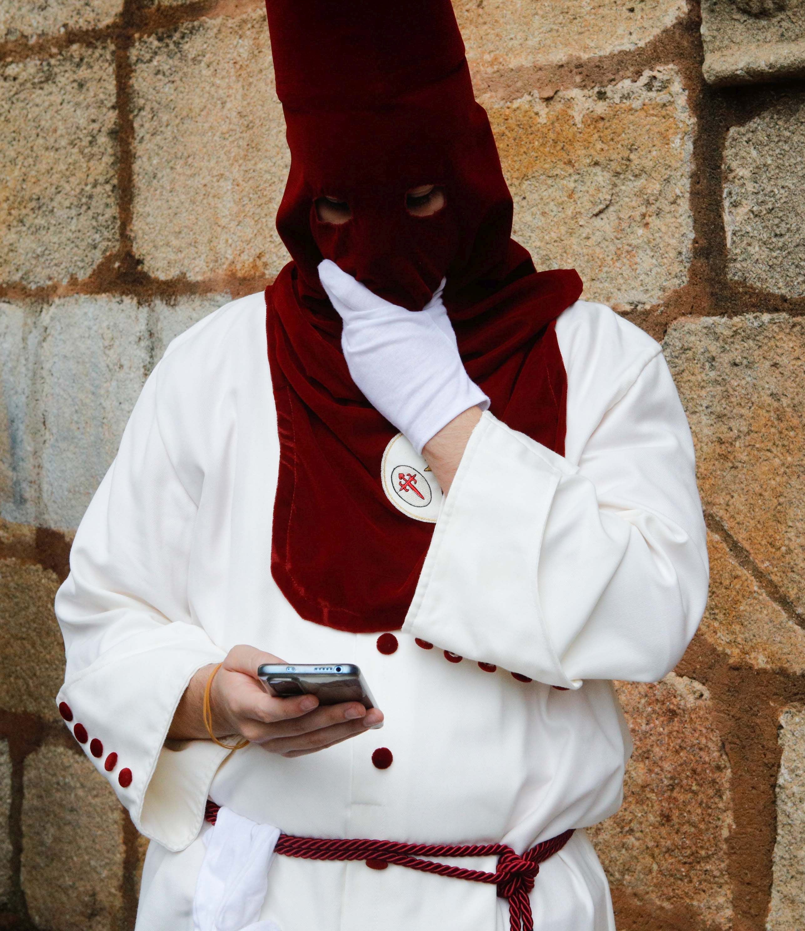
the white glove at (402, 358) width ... 91 mm.
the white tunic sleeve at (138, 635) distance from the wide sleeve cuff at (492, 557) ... 320 mm.
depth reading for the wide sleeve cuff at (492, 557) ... 1128 mm.
